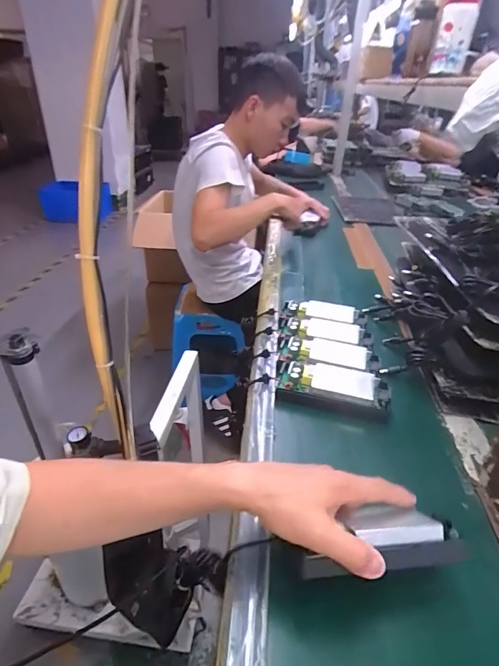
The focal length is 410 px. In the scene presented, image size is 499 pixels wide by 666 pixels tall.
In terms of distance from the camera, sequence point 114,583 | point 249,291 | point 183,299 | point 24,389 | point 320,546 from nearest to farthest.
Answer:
point 320,546, point 114,583, point 24,389, point 249,291, point 183,299

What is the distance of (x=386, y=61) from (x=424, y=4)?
676 mm

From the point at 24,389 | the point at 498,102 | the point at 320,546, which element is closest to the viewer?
the point at 320,546

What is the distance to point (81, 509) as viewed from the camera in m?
0.39

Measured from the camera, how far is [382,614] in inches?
15.28

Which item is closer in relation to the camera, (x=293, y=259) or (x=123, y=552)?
(x=123, y=552)

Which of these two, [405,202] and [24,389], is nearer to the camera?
[24,389]

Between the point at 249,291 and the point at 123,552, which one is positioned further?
the point at 249,291

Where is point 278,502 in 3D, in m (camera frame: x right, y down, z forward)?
(0.026, 0.150, 0.362)

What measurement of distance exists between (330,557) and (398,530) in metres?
0.08

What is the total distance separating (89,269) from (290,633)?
46.1cm

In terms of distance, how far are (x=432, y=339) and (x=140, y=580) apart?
633 mm

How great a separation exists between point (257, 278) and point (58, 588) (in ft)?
3.64

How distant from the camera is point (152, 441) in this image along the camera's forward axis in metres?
0.59

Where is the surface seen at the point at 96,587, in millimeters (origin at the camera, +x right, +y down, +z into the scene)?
(-393, 653, 1045)

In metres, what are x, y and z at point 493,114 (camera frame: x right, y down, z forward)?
(0.361, -0.323, 0.600)

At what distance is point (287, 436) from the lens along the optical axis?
2.042 feet

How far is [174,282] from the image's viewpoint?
83.90 inches

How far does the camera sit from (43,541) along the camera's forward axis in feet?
1.30

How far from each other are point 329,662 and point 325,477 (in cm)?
16.3

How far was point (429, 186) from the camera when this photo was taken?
6.859 ft

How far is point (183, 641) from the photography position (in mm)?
954

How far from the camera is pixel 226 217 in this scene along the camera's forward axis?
1.14m
